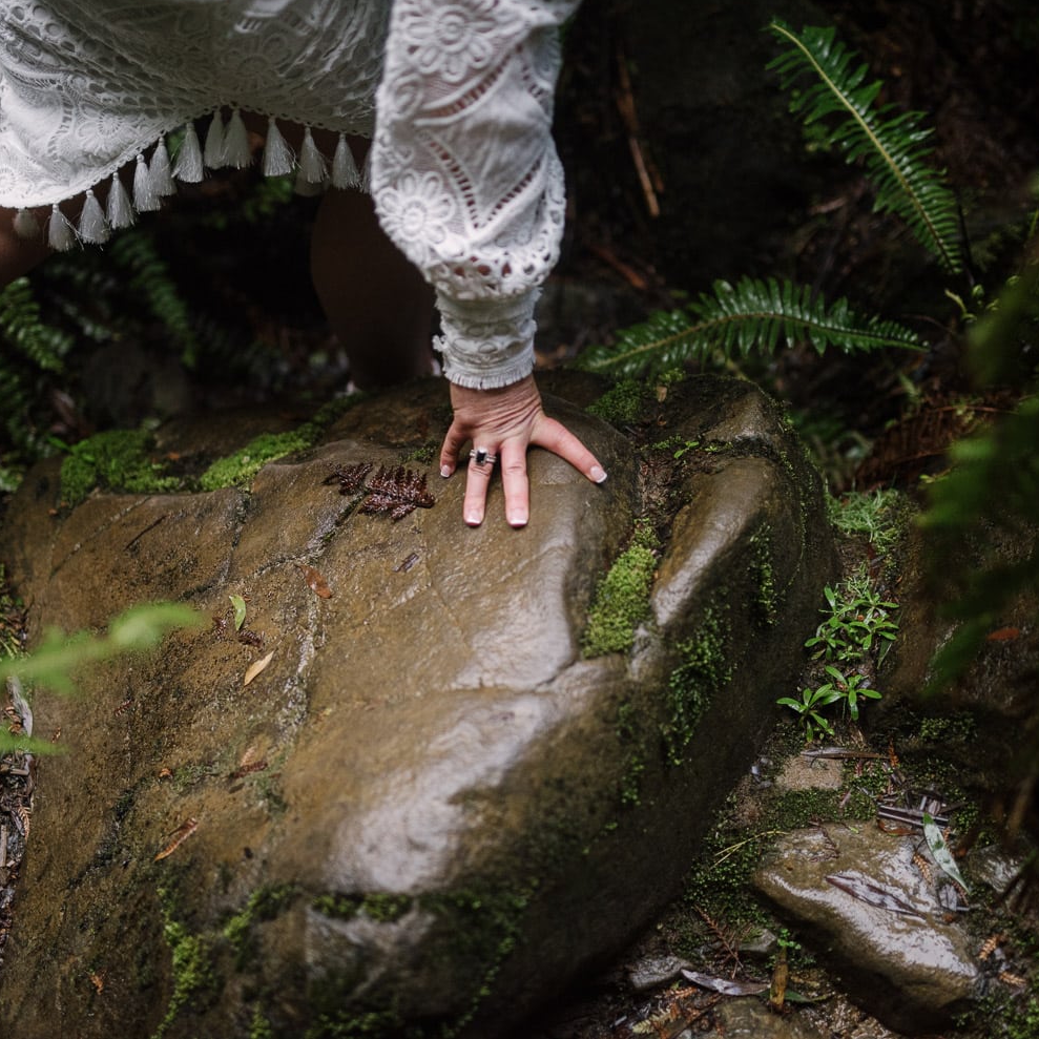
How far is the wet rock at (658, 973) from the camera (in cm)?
219.9
